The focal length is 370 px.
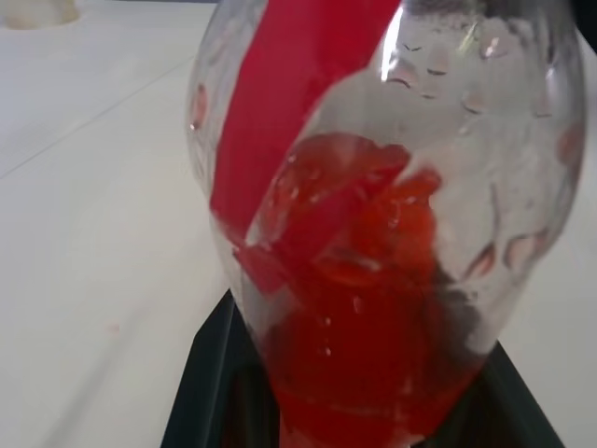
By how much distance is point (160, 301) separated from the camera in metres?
0.15

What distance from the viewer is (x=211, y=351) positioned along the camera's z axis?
6.5 centimetres

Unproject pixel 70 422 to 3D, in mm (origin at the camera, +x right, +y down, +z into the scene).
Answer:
(-75, 65, 120)

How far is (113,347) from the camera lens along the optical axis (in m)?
0.14

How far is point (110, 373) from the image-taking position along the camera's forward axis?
132mm

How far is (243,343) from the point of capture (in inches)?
2.67

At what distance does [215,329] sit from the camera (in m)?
0.07

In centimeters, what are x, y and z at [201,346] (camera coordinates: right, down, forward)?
(-1.7, 2.1, 6.6)

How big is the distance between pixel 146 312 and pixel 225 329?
0.10 m

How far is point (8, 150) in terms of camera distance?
25.5cm

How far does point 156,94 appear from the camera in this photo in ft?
1.02

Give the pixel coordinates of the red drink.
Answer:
(364, 309)
